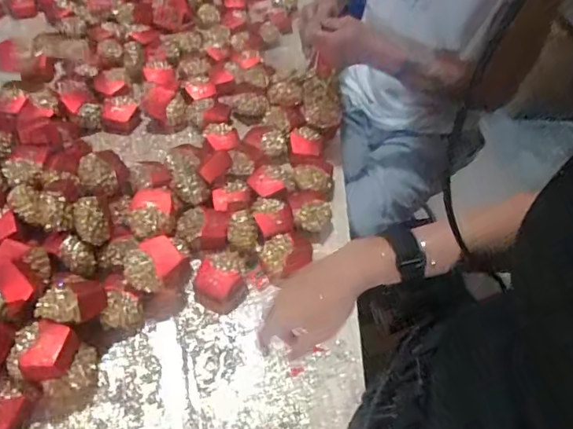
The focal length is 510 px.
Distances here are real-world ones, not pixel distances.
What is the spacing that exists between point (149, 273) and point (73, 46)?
2.167 ft

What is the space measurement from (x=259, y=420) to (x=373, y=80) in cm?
80.5

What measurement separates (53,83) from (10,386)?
1.984ft

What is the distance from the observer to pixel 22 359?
61.7 cm

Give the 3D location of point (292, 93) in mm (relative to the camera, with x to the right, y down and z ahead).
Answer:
(12, -250, 1060)

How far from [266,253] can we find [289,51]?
596 millimetres

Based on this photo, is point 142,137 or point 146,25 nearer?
point 142,137

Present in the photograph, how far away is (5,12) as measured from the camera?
1189 mm

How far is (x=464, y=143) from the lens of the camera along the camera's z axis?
3.642 feet

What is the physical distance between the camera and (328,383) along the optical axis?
72.2cm

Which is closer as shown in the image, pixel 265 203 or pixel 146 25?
pixel 265 203

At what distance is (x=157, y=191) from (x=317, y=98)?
0.379 m

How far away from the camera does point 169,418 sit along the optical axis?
2.170ft

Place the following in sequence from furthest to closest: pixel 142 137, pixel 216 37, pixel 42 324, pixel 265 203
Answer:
1. pixel 216 37
2. pixel 142 137
3. pixel 265 203
4. pixel 42 324

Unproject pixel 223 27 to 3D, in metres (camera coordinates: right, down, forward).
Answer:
(-0.155, -0.457, 1.247)

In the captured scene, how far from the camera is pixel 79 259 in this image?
0.745 meters

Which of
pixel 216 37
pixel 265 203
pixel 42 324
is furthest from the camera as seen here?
pixel 216 37

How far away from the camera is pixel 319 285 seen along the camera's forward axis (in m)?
0.495

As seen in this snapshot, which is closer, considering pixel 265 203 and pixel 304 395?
pixel 304 395

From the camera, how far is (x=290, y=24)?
1326mm

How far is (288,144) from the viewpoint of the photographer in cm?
101.7

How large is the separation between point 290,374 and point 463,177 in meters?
0.658

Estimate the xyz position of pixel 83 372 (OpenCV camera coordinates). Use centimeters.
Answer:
(-26.0, 20.2, 64.7)
